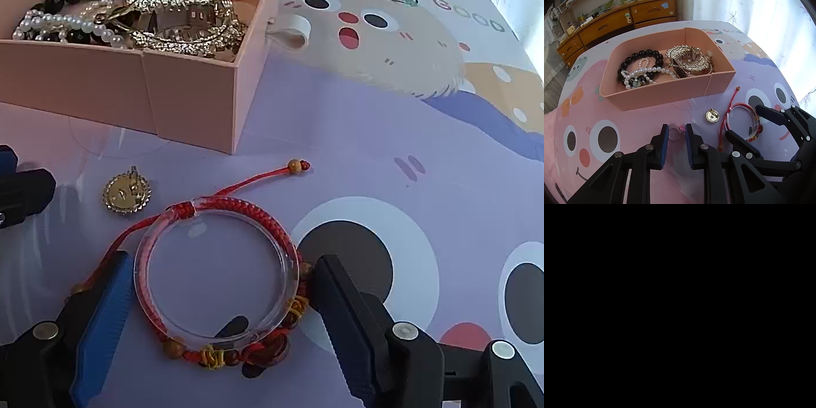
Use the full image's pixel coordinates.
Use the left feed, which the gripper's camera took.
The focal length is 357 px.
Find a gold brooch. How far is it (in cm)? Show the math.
Location: (125, 192)
Endpoints: (108, 210), (145, 178)
Apparent size = sqrt((145 - 108)^2 + (210 - 178)^2) = 49 px
Actual size: about 2.0 cm
Depth = focal length * actual size / apparent size = 357 * 2.0 / 49 = 14.6 cm
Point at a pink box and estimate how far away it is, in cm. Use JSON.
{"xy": [69, 72], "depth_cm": 14.1}
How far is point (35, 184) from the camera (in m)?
0.126
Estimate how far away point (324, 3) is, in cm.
23.4
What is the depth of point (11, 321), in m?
0.112
